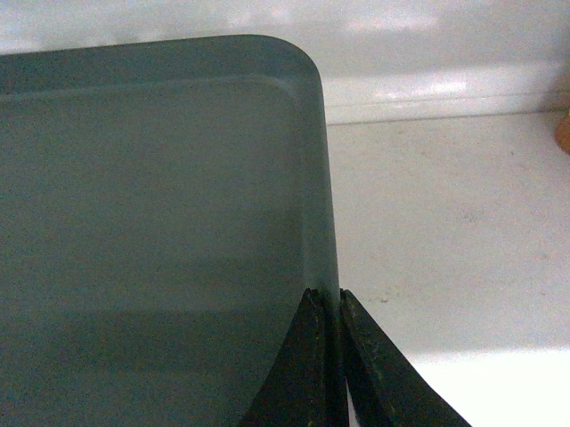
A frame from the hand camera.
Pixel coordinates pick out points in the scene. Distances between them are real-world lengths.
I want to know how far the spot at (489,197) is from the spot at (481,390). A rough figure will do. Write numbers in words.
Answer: Fourteen centimetres.
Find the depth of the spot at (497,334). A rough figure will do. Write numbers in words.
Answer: Twenty-one centimetres.
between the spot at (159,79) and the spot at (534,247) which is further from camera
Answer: The spot at (534,247).
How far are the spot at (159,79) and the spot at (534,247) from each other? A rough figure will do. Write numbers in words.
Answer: Twenty-five centimetres.
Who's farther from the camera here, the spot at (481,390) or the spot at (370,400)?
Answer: The spot at (481,390).
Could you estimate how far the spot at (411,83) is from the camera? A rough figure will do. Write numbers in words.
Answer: Thirty centimetres.
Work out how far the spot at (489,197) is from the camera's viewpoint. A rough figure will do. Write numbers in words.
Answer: Twenty-seven centimetres.
